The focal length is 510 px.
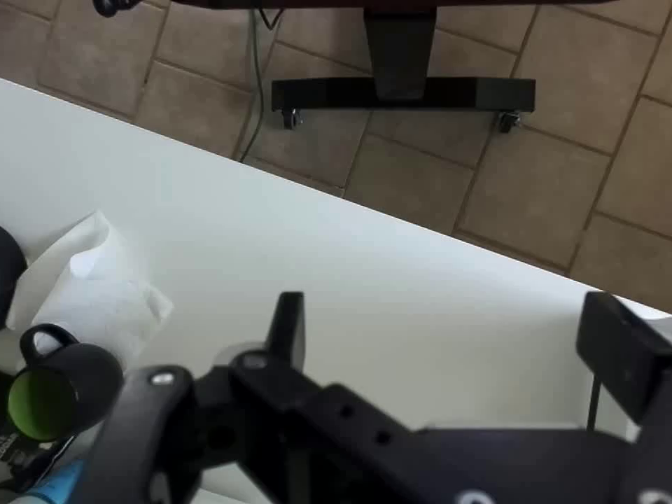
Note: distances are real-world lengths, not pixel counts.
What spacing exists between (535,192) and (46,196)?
1.074 metres

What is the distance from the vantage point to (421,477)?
0.073 m

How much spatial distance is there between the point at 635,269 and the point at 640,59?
0.511 m

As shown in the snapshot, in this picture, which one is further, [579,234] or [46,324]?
[579,234]

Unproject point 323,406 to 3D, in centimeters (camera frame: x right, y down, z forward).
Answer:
(-0.2, 2.8, 9.3)

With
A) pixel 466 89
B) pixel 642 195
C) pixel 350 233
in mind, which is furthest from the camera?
pixel 642 195

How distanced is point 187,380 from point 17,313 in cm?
65.7

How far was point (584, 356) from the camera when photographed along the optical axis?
15.6 centimetres

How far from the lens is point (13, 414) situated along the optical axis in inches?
22.94

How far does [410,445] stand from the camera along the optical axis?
0.082 m

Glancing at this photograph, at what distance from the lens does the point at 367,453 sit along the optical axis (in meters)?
0.081

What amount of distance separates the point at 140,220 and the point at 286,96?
2.178 ft

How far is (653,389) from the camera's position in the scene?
12.2cm

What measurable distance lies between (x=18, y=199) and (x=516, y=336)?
0.668 metres

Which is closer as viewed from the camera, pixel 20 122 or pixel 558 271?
pixel 20 122

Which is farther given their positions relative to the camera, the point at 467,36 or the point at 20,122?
the point at 467,36

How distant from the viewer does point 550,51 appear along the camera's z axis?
125.9 centimetres

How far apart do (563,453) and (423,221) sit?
4.149 ft

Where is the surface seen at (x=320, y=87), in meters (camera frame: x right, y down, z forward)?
(-0.037, -0.386, 1.203)

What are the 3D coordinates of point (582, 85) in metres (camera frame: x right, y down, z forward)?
(0.605, -0.409, 1.255)

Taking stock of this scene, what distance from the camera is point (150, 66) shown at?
1.392m

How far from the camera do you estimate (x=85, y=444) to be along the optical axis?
0.686 m

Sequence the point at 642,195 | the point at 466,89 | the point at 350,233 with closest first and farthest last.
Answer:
the point at 350,233 < the point at 466,89 < the point at 642,195
